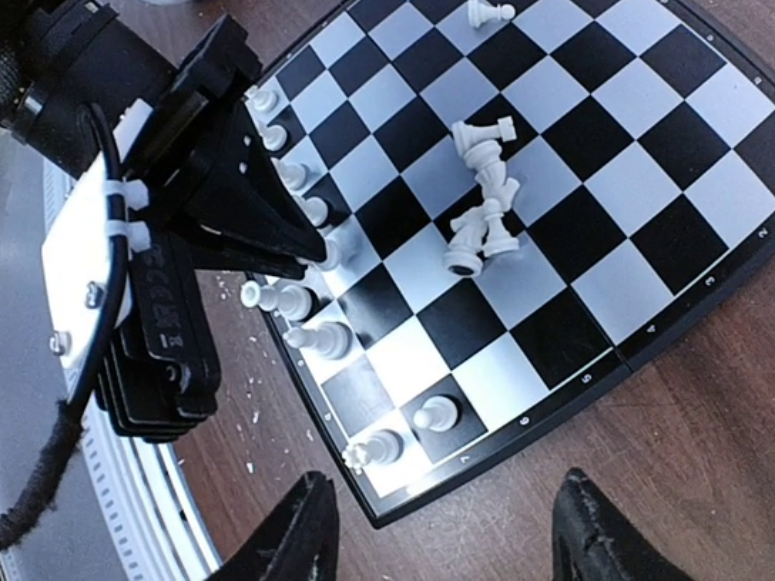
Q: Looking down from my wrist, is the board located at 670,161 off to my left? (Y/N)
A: N
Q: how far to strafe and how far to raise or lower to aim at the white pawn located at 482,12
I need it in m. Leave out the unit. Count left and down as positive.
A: (-0.02, -0.10)
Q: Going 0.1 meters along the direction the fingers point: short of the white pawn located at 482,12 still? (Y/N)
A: Y
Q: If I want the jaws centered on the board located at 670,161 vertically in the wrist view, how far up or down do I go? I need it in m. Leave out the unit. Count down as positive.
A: -0.04
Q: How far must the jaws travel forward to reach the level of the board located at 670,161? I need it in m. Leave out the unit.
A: 0.13
